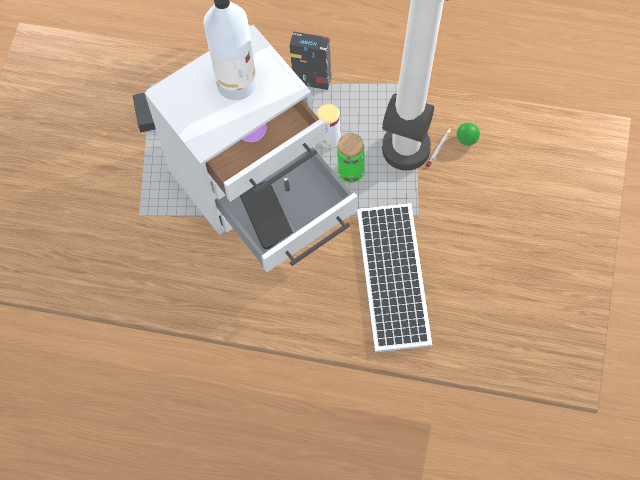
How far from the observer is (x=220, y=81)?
256.6 centimetres

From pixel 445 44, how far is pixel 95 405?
5.342ft

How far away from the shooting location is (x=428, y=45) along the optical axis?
8.506 ft

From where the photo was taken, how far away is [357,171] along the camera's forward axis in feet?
9.46

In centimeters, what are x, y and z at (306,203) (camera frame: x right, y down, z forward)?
(-3.1, -8.4, 280.3)

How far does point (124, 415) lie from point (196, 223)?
88.2 centimetres

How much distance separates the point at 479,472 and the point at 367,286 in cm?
90.1

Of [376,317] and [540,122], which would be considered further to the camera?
[540,122]

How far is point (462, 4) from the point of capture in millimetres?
4085

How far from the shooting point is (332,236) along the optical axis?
8.931ft

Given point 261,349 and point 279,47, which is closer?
point 261,349

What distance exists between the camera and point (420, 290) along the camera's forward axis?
110.23 inches

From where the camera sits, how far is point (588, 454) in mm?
3446

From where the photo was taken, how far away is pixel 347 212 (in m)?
2.76

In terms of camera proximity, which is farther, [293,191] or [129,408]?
[129,408]

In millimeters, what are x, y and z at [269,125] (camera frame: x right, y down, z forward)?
(-112, -253, 2687)

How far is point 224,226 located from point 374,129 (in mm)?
453
